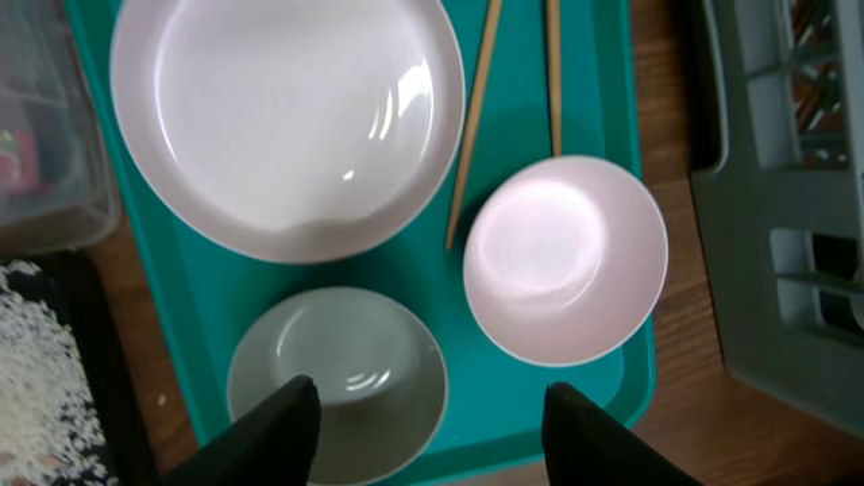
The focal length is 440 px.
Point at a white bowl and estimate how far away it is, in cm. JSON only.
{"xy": [289, 99], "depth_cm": 25.4}
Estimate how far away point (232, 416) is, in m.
0.236
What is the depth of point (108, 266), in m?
0.262
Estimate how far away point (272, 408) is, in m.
0.076
